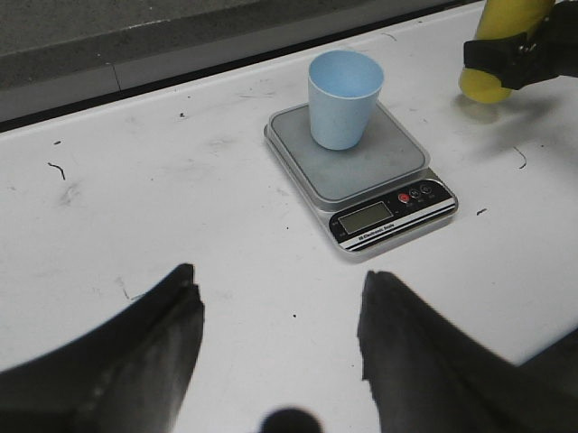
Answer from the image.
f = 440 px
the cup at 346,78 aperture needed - 6.6 cm.
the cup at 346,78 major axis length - 10.1 cm.
